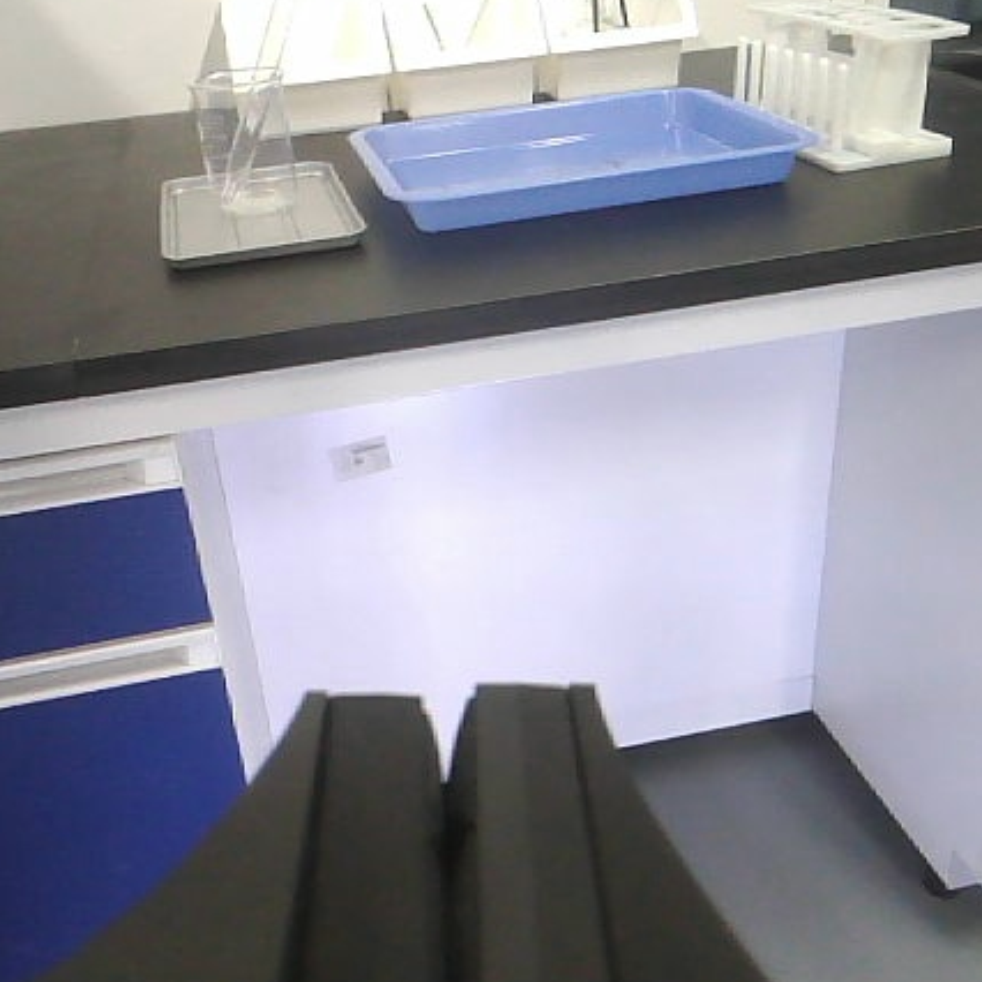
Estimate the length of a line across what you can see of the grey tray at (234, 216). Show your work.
True size: about 14.3 cm
Endpoints: (163, 226), (348, 201)
Size in the image = sqrt((348 - 163)^2 + (226 - 201)^2) = 187 px
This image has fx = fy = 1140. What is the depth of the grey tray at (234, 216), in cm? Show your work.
Distance = focal length * true size / size in the image = 1140 * 14.3 / 187 = 87.2 cm
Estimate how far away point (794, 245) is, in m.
0.738
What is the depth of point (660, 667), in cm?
131.4
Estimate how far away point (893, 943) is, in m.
1.112
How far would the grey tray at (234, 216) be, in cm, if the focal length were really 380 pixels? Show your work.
Distance = focal length * true size / size in the image = 380 * 14.3 / 187 = 29.1 cm
